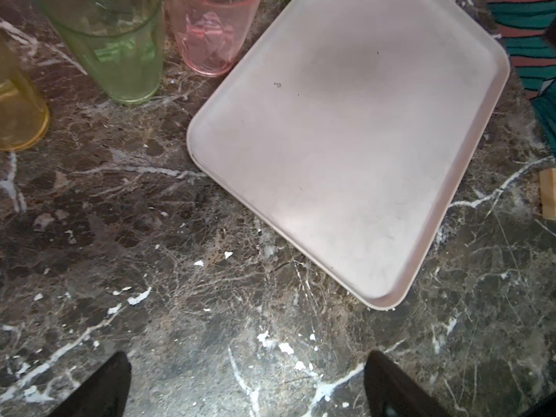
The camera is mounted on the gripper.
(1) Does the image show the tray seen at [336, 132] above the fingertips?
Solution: Yes.
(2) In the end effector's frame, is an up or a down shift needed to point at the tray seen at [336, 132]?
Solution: Up.
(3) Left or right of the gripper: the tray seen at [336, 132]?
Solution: Right.
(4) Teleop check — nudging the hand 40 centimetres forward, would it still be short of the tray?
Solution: No.
